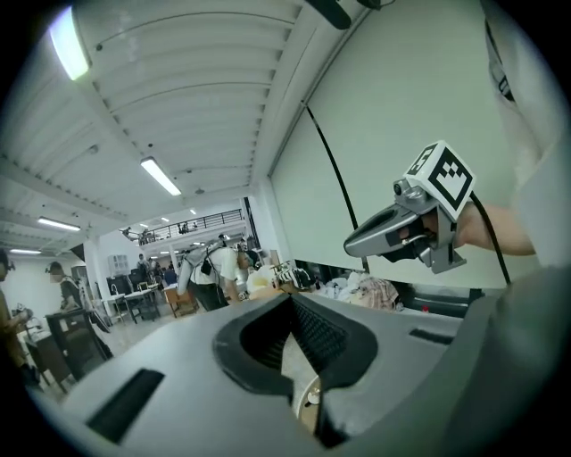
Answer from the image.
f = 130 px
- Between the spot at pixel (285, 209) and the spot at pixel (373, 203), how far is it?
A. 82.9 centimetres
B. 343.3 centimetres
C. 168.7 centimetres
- C
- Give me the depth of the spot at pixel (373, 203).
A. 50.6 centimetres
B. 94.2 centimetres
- B
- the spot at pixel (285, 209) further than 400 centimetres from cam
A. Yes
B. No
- B
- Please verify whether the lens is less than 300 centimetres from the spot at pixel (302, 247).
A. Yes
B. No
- A
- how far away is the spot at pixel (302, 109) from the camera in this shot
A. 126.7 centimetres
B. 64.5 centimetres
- A
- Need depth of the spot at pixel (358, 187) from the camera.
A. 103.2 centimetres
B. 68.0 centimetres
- A
